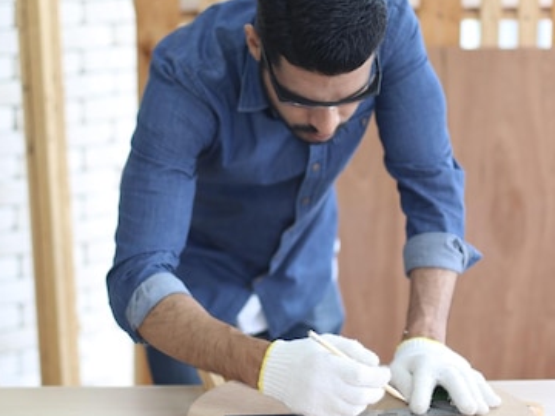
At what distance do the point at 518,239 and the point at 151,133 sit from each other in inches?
56.5

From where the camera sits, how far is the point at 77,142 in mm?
4134

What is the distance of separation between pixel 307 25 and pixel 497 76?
1421mm

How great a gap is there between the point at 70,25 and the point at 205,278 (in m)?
1.86

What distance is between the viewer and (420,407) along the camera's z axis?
175 cm

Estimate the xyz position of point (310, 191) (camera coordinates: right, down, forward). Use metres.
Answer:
(0.07, -0.03, 2.35)

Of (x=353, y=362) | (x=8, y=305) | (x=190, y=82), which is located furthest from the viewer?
(x=8, y=305)

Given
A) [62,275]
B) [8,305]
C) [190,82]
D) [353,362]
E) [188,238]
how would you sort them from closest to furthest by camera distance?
[353,362], [190,82], [188,238], [62,275], [8,305]

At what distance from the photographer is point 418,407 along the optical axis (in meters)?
1.75

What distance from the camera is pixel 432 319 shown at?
2077mm

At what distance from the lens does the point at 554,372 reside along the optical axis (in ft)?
10.4

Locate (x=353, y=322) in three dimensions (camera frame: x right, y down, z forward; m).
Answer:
(0.21, 0.31, 3.14)

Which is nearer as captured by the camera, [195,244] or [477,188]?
[195,244]

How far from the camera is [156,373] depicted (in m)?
2.46

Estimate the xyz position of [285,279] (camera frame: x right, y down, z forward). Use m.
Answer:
(0.02, 0.16, 2.50)

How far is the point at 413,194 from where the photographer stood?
7.50ft

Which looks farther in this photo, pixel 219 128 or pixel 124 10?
pixel 124 10

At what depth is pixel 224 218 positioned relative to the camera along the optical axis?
2418mm

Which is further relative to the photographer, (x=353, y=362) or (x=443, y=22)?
(x=443, y=22)

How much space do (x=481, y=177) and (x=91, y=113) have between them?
5.31ft

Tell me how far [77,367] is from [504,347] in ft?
3.86

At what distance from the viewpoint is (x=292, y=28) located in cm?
183

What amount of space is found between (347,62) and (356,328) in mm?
1429
